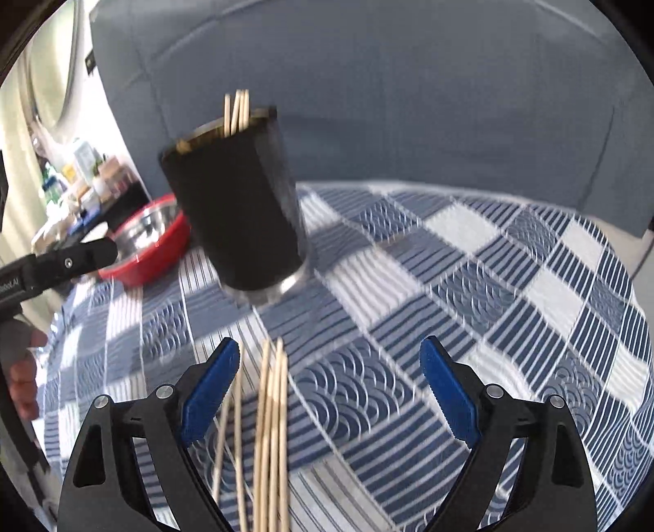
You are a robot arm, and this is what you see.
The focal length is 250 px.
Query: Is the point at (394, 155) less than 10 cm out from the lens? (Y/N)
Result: N
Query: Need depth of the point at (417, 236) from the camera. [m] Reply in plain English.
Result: The point at (417, 236) has a depth from the camera of 0.277 m.
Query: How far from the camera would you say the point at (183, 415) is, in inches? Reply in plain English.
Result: The distance between the lens and the point at (183, 415) is 2.4 in.
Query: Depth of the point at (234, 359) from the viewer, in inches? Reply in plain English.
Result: From the lens, the point at (234, 359) is about 4.2 in away.
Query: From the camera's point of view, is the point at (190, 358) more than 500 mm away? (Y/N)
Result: N
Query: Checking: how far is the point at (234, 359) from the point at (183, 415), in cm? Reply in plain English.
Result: Measured in 3D, the distance from the point at (234, 359) to the point at (183, 415) is 4.6 cm.
